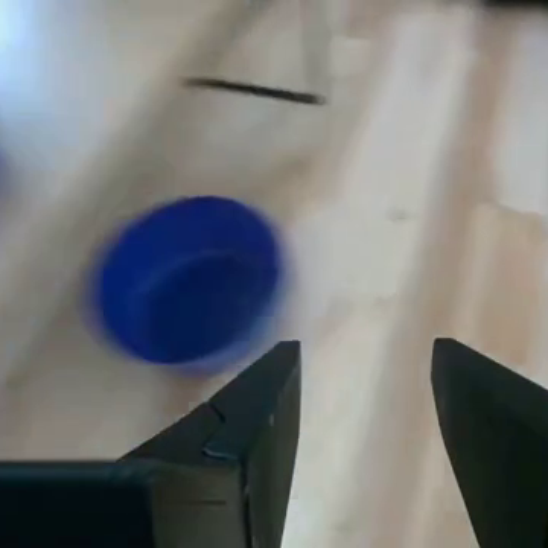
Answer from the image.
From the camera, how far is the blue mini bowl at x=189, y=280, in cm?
Estimated at 35 cm.

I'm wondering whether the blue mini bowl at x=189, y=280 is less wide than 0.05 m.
Nope

